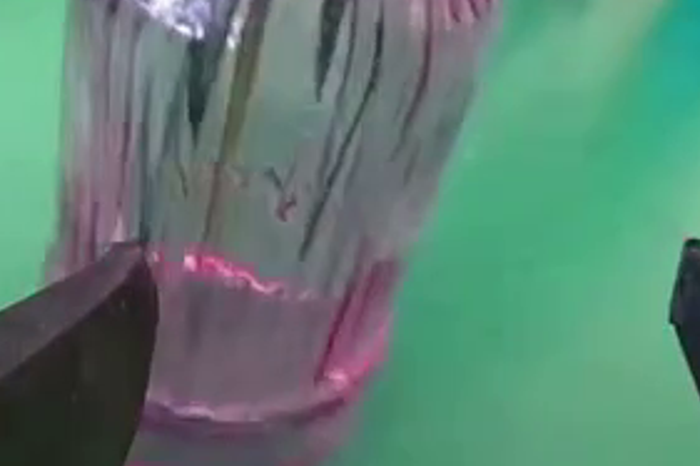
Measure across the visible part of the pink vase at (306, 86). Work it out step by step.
Physical size ≈ 6.3 cm
Edges: (62, 69), (472, 98)
Apparent size = √((472 - 62)² + (98 - 69)²) = 411 px
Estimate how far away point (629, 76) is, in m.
0.310
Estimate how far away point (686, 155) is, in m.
0.273
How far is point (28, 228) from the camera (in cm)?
17.8
